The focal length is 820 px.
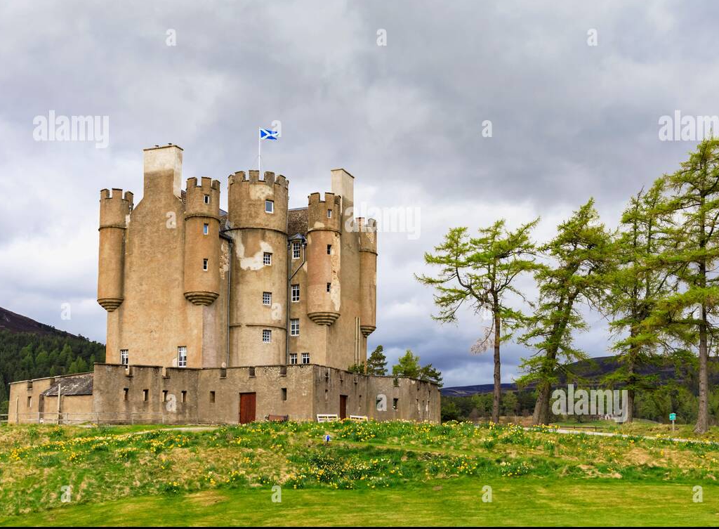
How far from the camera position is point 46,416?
54998 mm

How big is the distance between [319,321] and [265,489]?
35.8 metres

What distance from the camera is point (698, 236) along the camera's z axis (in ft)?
153

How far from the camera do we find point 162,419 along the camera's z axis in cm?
5459

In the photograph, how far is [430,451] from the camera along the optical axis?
110 feet

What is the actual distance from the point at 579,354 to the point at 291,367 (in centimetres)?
1978

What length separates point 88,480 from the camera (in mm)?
29262

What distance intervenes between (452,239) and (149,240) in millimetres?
22985

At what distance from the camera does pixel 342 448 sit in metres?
34.2

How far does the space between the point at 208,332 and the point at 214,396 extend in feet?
19.5

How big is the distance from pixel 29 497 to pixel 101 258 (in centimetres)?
3806

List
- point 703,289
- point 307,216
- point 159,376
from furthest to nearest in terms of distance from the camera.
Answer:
point 307,216, point 159,376, point 703,289

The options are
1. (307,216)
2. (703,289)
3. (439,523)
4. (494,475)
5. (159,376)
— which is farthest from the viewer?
(307,216)

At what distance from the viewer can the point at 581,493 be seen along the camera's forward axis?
2568 cm

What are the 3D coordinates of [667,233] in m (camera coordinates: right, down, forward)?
(18.62, -1.87, 49.00)

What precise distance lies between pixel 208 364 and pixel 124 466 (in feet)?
96.6

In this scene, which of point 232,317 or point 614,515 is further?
point 232,317

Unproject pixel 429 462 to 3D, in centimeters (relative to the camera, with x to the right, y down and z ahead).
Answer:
(264, 748, 3098)

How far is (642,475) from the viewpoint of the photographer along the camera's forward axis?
1137 inches

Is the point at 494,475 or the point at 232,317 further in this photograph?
the point at 232,317

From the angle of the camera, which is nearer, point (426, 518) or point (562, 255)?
point (426, 518)

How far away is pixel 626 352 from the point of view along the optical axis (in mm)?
52580

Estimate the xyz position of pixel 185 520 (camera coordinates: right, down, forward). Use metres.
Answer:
(-4.80, 7.04, 22.79)
